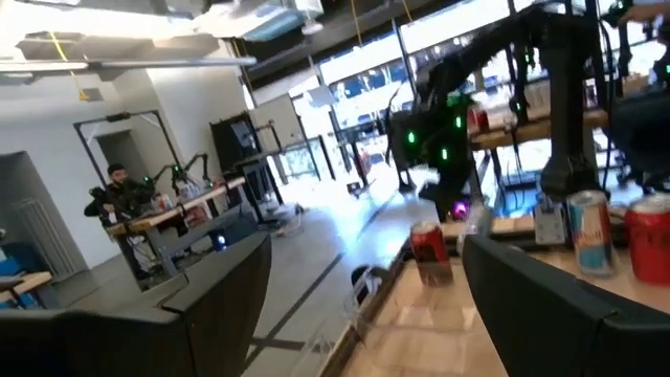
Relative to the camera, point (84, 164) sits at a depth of 4.550 meters.
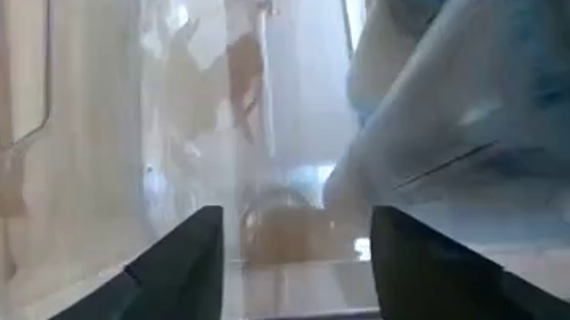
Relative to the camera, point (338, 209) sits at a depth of 0.210 meters.
